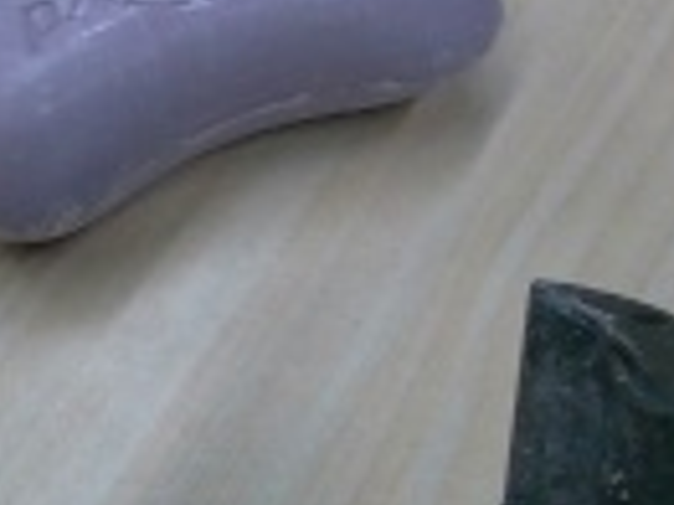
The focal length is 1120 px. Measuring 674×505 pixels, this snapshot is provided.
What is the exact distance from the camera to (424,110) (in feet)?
0.627

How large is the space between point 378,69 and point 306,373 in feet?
0.150

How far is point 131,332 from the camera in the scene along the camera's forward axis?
0.533ft

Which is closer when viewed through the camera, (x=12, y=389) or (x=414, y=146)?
(x=12, y=389)

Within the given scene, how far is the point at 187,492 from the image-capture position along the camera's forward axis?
0.151m

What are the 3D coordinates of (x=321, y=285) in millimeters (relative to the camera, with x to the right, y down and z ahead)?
(-3, 5, 171)

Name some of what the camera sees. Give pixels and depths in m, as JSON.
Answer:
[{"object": "purple soap bar", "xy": [187, 33], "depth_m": 0.156}]

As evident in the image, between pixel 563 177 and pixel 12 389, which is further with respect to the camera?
pixel 563 177

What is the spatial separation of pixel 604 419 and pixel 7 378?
0.304 feet

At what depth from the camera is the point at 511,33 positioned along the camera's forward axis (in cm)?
20.2

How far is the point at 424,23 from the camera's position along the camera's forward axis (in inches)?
6.61

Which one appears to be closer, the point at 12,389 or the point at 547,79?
the point at 12,389

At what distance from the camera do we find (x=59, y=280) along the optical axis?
165mm

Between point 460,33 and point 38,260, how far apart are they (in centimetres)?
7.1

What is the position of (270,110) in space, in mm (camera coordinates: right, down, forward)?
(-10, -21, 168)

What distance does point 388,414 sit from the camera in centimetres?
16.2

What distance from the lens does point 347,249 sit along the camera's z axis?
17.5 cm
